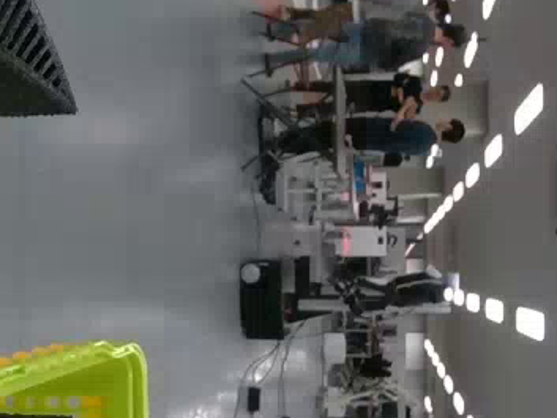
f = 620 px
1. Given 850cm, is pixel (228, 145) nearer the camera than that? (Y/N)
Y
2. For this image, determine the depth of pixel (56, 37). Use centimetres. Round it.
228cm
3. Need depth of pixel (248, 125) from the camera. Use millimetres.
5082mm
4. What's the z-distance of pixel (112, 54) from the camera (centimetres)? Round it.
274cm
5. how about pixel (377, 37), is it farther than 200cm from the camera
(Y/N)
Y
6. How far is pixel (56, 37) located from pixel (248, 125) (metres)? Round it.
2.86m
